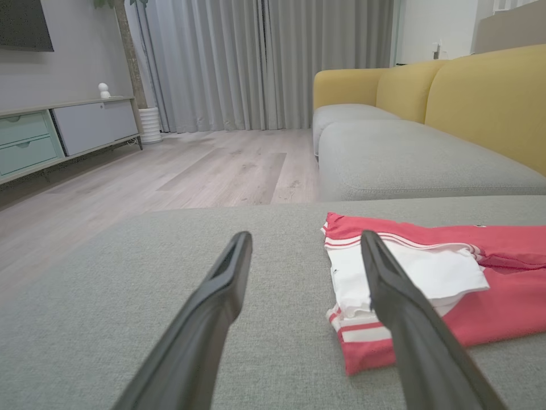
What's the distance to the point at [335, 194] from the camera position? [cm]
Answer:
71.2 cm.
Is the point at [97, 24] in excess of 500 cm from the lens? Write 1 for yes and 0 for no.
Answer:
0
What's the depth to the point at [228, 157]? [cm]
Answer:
Around 241.7 cm.
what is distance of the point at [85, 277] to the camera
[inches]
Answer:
Roughly 13.4 in.
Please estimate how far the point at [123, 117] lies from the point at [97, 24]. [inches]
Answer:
I get 40.7 in.
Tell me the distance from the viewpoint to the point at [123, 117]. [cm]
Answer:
The point at [123, 117] sits about 264.0 cm away.
